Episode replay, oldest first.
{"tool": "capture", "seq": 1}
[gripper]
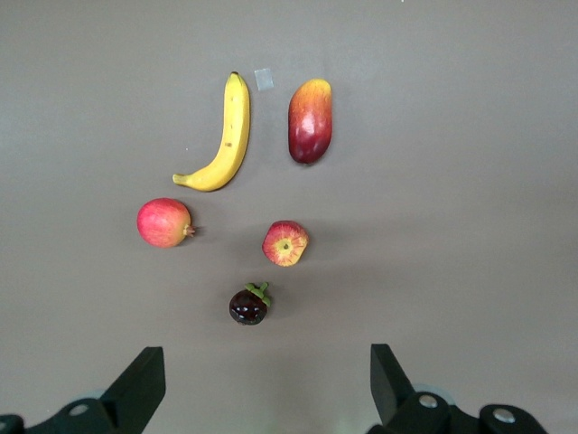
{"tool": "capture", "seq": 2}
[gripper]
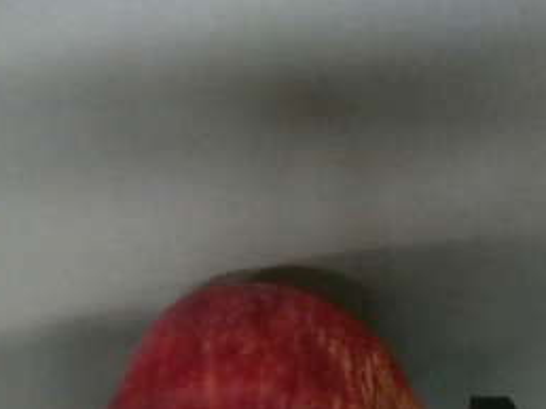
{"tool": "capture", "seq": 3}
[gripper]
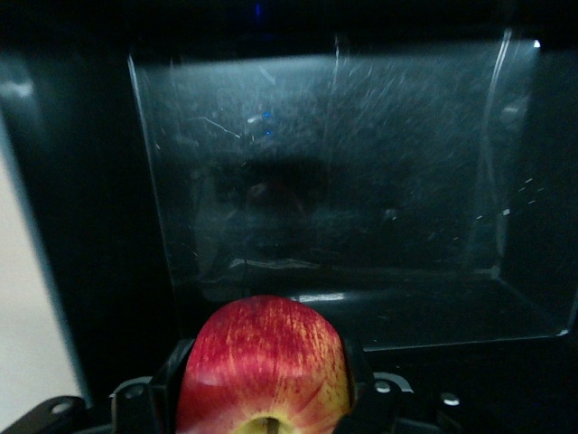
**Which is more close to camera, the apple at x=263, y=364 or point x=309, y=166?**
apple at x=263, y=364

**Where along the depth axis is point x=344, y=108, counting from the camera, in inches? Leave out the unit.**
8.2

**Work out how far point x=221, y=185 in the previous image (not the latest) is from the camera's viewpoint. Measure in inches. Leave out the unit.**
7.6

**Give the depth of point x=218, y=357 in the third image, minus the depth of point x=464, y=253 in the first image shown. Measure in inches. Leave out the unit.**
-17.7

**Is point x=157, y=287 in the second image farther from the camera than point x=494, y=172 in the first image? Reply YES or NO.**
NO.

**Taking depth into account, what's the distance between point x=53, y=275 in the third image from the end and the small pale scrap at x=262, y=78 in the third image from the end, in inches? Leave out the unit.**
19.4

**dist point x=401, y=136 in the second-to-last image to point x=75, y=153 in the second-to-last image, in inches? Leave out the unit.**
3.0

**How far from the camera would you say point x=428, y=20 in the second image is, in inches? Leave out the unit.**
7.1

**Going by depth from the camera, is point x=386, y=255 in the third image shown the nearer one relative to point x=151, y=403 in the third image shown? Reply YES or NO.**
NO.

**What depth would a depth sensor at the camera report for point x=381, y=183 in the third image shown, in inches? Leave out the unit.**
8.9

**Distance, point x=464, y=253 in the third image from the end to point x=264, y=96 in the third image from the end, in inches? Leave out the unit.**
16.0

